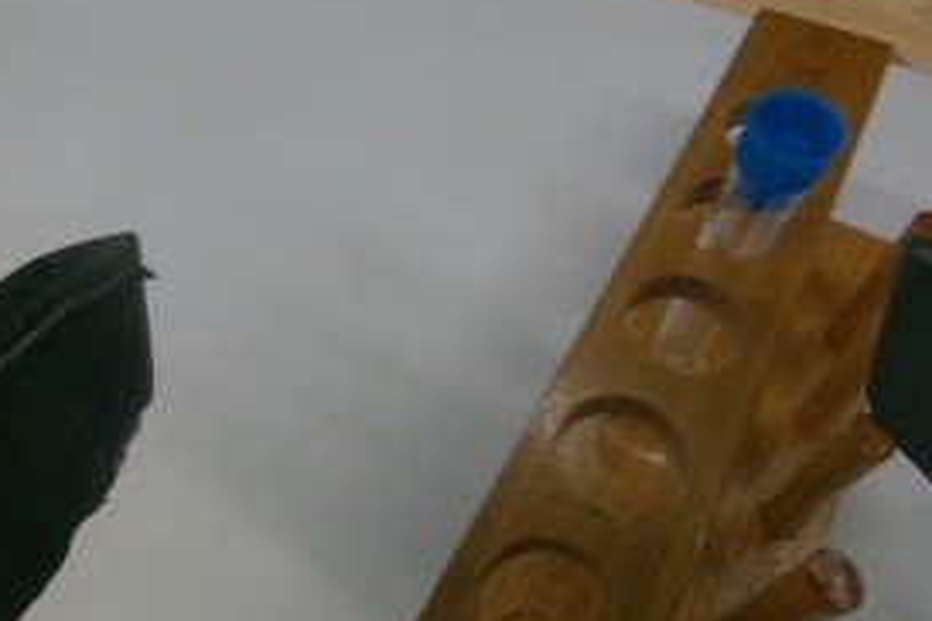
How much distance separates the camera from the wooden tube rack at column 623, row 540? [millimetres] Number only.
121
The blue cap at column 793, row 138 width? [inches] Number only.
0.6
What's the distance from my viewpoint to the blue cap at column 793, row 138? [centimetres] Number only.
12.7
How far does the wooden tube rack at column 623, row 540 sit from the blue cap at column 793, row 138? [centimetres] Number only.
7.4
